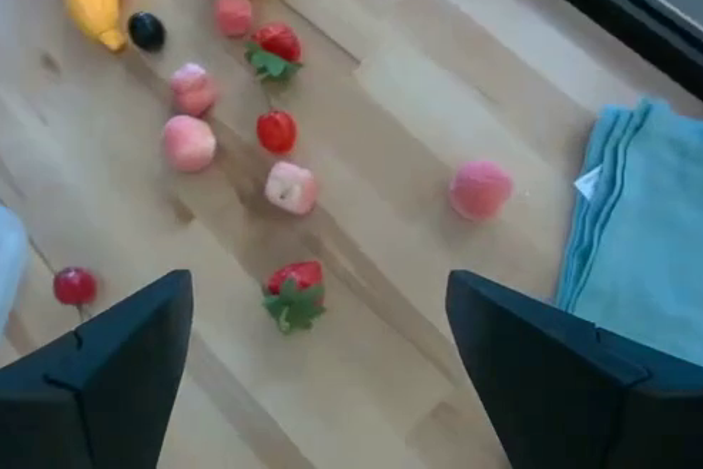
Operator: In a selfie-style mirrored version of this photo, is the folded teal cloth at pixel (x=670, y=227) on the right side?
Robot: No.
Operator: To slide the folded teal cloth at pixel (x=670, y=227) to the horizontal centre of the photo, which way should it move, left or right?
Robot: Left.
